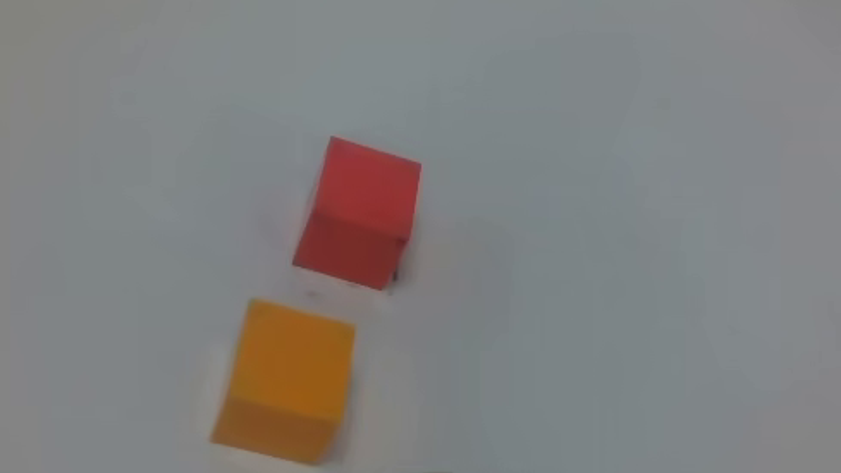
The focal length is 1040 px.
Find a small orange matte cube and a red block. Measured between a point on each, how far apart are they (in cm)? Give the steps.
Small orange matte cube: pixel (293, 363), depth: about 35.7 cm
Red block: pixel (358, 233), depth: about 40.5 cm
Gap across the image: about 5.2 cm
Depth gap = 40.5 - 35.7 = 4.8 cm
Straight-line distance = sqrt(gap across the image^2 + depth gap^2) = sqrt(5.2^2 + 4.8^2) = 7.1 cm
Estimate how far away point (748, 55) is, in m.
0.605
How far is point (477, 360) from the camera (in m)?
0.428
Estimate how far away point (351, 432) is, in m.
0.393
